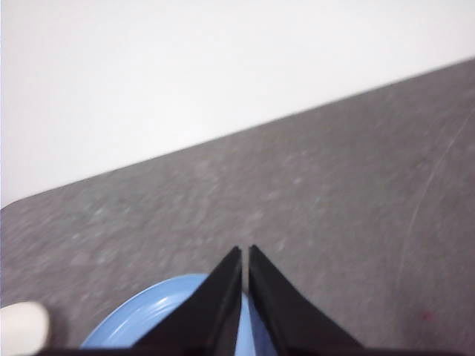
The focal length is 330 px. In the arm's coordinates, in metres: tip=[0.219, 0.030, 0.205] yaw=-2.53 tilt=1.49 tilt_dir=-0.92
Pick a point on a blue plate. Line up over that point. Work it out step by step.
Blue plate: pixel (149, 320)
Spot straight below the gripper: below the picture
Offset right in the picture ≈ -0.185 m
Offset up in the picture ≈ 0.164 m
Picture right, in the arm's axes = (cos(yaw), sin(yaw)) = (cos(-2.53), sin(-2.53)) = (-0.819, -0.574)
Picture up, in the arm's axes = (-sin(yaw), cos(yaw)) = (0.574, -0.819)
Move = offset right × picture right + offset up × picture up = -0.185 × (-0.819, -0.574) + 0.164 × (0.574, -0.819) = (0.246, -0.028) m
New position = tip + move = (0.219, 0.030) + (0.246, -0.028) = (0.465, 0.002) m
Distance to move = √(0.246² + (-0.028)²) = 0.248 m
Lined up before moving (within 0.02 m)? 0.248 ≥ 0.02, so no
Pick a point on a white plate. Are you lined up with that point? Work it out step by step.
White plate: pixel (22, 325)
Spot straight below the gripper: below the picture
Offset right in the picture ≈ -0.373 m
Offset up in the picture ≈ 0.204 m
Picture right, in the arm's axes = (cos(yaw), sin(yaw)) = (cos(-2.53), sin(-2.53)) = (-0.819, -0.574)
Picture up, in the arm's axes = (-sin(yaw), cos(yaw)) = (0.574, -0.819)
Move = offset right × picture right + offset up × picture up = -0.373 × (-0.819, -0.574) + 0.204 × (0.574, -0.819) = (0.423, 0.047) m
New position = tip + move = (0.219, 0.030) + (0.423, 0.047) = (0.642, 0.077) m
Distance to move = √(0.423² + 0.047²) = 0.426 m
Lined up (within 0.02 m)? 0.426 ≥ 0.02, so no
